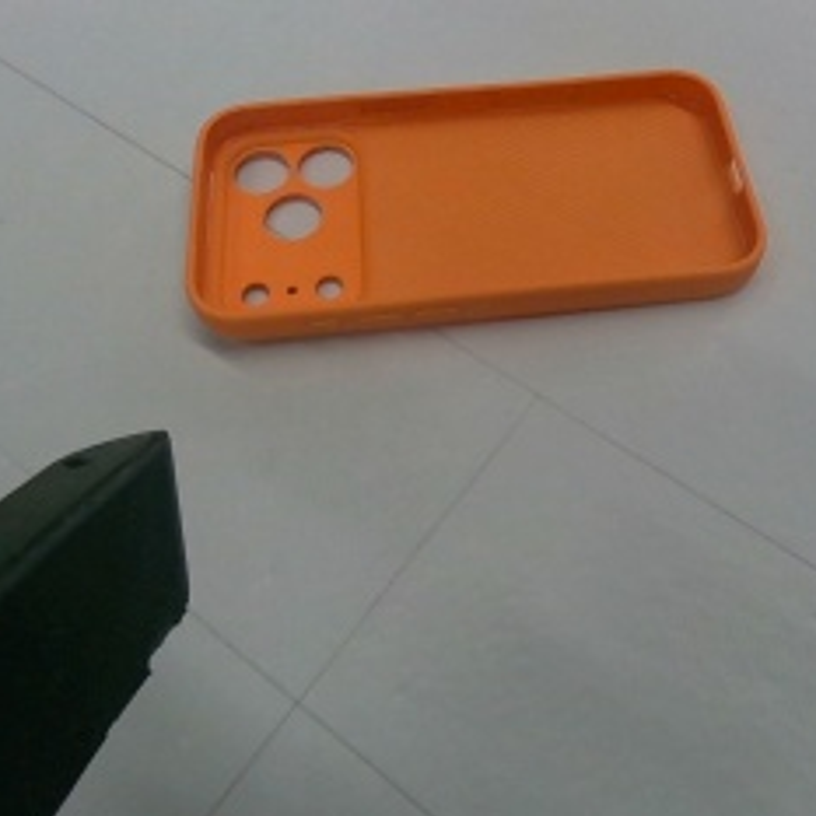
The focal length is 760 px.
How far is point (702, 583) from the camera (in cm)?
17.6
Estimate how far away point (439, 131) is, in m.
0.23
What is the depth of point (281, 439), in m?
0.20
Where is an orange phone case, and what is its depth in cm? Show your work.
Location: (474, 201)
Opposite edges: (192, 228), (750, 178)
Span in the image = √((750 − 192)² + (228 − 178)²) = 560 px
Real span ≈ 15.8 cm
Distance from the camera = focal length × real span / span in the image = 760 × 15.8 / 560 = 21.4 cm
